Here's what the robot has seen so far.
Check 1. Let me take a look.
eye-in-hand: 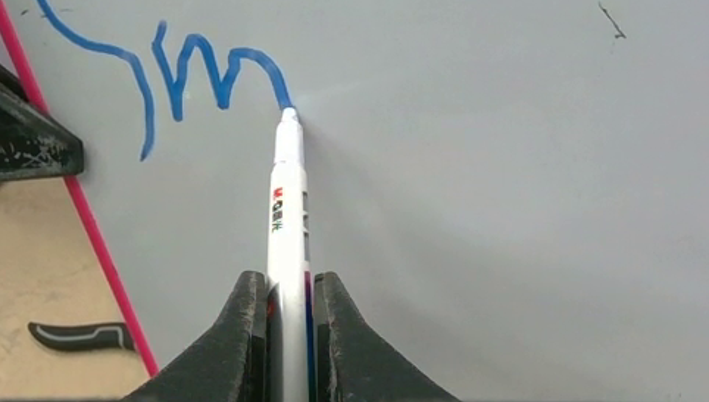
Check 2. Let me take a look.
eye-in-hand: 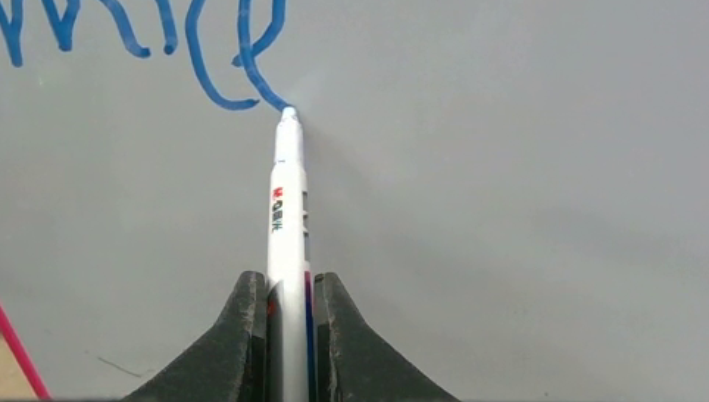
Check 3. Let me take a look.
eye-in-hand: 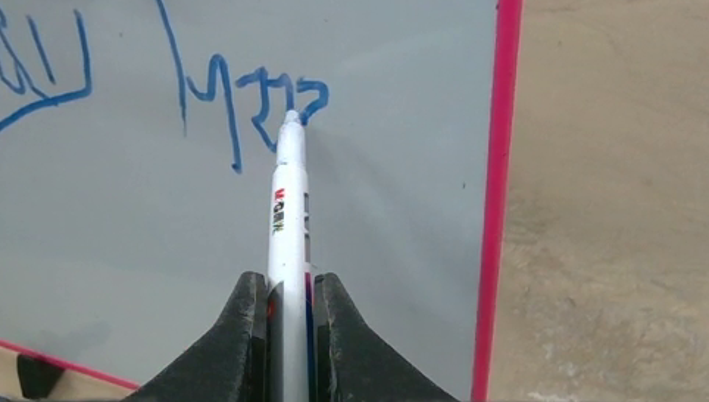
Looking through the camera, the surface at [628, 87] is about four hundred sixty-five millimetres away.
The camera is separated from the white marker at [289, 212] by one hundred fifty-one millimetres.
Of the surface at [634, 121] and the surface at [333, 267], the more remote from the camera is the surface at [634, 121].
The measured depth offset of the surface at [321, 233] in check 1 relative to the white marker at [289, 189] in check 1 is fifty-three millimetres.
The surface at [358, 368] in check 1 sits eighty-seven millimetres from the camera.
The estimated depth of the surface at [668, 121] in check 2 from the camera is one hundred ninety millimetres.
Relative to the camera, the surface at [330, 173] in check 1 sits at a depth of two hundred one millimetres.
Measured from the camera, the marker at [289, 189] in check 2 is one hundred sixty millimetres away.
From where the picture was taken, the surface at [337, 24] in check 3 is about one hundred eighty-nine millimetres away.
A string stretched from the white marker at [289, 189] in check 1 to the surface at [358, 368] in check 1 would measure seventy-nine millimetres.
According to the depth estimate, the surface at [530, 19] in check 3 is five hundred twenty-five millimetres from the camera.
